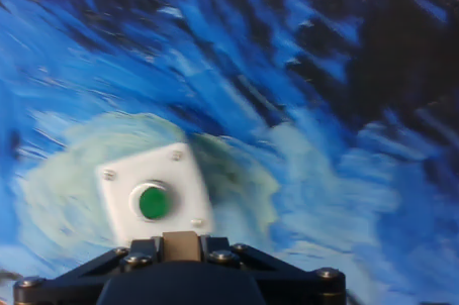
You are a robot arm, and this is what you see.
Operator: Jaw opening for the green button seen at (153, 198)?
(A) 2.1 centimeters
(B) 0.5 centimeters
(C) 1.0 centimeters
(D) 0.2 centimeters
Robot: (A)
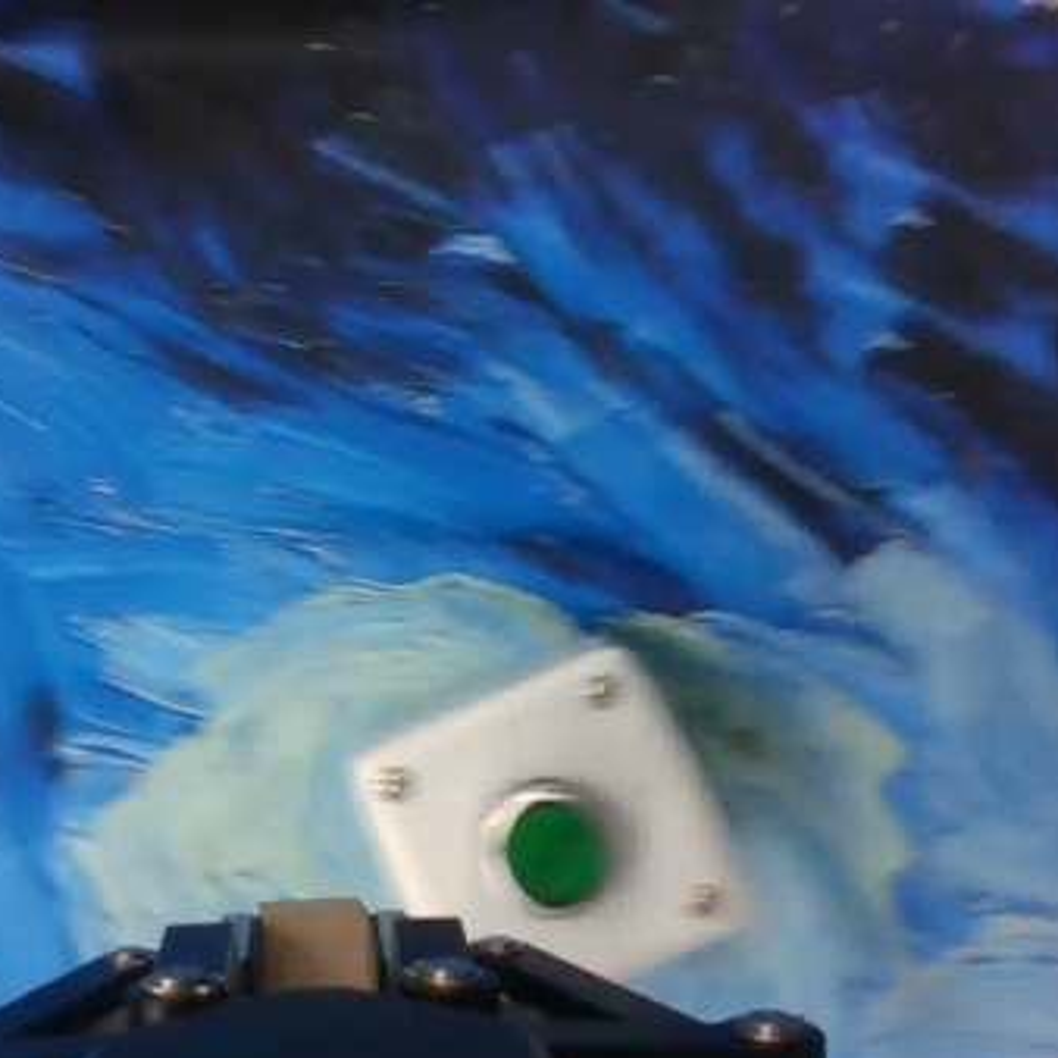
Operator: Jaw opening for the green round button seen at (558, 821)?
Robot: 2.1 centimeters
